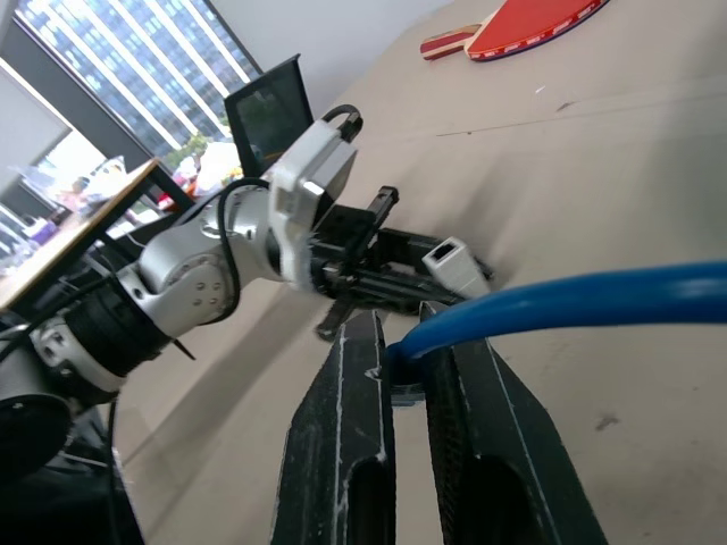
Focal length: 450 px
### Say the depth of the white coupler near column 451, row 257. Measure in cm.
23.0 cm.

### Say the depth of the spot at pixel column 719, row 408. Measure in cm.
14.4 cm.

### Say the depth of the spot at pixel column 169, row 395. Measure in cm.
36.5 cm.

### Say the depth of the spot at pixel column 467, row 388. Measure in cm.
6.6 cm.

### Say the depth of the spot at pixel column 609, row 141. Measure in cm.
26.5 cm.

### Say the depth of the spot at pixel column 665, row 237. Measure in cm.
19.8 cm.

